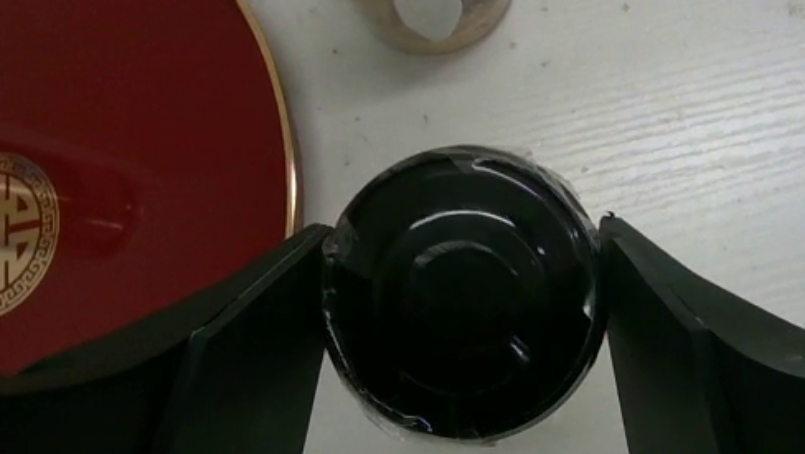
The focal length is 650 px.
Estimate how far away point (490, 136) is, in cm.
24.6
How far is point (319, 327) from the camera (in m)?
0.132
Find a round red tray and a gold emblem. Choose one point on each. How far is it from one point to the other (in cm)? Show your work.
Round red tray: at (127, 172), depth ~ 26.5 cm
Gold emblem: at (7, 197), depth ~ 27.2 cm
Offset in the image plane ~ 5.7 cm
Depth offset = 27.2 - 26.5 = 0.7 cm
Distance = sqrt(offset in the image plane**2 + depth offset**2) = sqrt(5.7**2 + 0.7**2) = 5.7 cm
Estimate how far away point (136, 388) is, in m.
0.067
